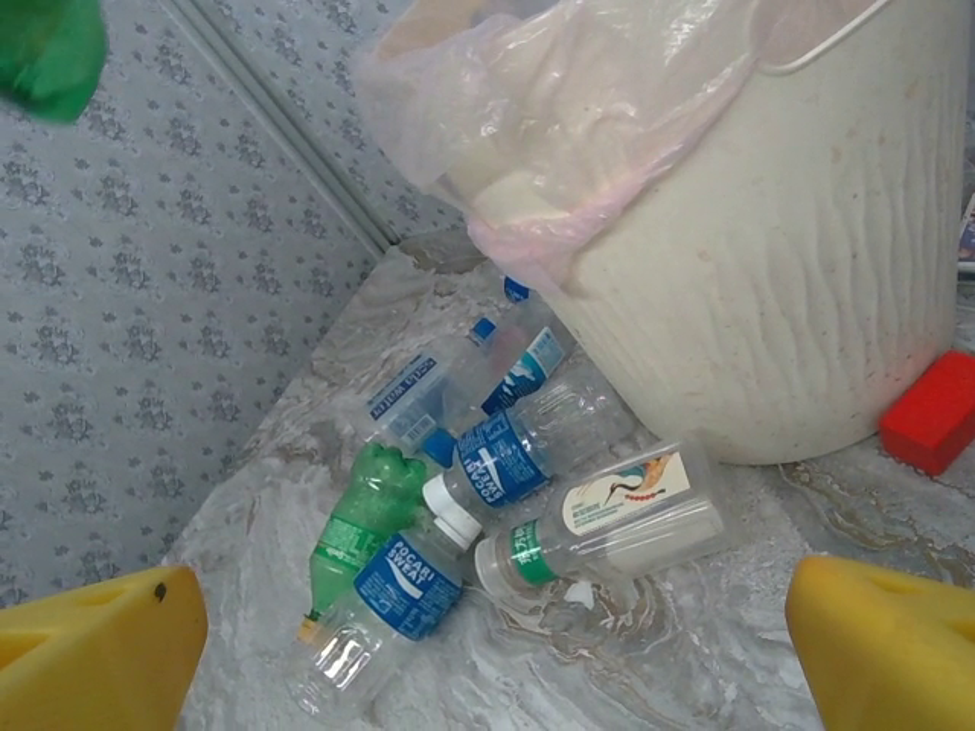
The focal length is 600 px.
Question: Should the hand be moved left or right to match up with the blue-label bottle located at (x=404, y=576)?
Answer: From what I can see, left.

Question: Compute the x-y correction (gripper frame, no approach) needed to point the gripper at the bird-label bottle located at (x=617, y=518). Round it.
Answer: In gripper coordinates, pointing the fingers straight at the bird-label bottle located at (x=617, y=518) calls for a shift of 7 centimeters to the right and 15 centimeters down.

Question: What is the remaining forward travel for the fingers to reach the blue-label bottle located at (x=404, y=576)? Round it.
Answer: About 23 centimeters, forward only.

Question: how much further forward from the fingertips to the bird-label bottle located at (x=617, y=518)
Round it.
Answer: It's 20 centimeters.

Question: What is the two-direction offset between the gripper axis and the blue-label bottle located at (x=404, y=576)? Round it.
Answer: Move the gripper 6 centimeters to the left and 22 centimeters down.

